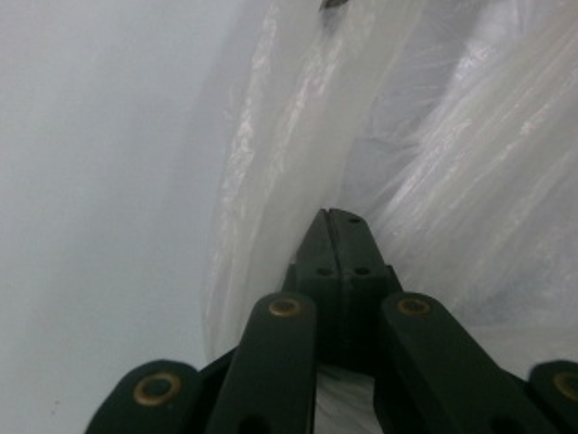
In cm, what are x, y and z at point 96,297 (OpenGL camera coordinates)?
(-6.2, -2.6, -12.7)

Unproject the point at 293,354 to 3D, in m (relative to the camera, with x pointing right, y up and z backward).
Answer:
(0.001, -0.021, -0.061)

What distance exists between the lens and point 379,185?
111 mm

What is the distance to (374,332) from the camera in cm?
7.9

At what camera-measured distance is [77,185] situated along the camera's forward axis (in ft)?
0.437

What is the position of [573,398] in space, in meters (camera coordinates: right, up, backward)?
(0.038, -0.025, -0.053)

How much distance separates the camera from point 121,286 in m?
0.126

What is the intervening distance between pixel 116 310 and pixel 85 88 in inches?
3.04

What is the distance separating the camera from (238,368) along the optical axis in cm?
5.8

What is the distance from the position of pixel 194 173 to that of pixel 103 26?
65mm

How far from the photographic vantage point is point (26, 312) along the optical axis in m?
0.130

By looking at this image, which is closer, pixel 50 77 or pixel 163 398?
pixel 163 398

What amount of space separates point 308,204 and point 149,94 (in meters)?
0.068

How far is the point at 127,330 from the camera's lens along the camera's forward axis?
0.407 ft

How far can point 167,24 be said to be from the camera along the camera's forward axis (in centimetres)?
13.6

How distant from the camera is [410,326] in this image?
0.066 meters

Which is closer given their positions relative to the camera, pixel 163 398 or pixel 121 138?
pixel 163 398

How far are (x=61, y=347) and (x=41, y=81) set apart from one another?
93mm

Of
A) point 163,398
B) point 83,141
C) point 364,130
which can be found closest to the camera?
point 163,398

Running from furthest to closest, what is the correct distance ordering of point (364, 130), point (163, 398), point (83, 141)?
1. point (83, 141)
2. point (364, 130)
3. point (163, 398)

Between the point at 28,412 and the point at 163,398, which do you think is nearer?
the point at 163,398

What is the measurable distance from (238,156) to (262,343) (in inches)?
2.53
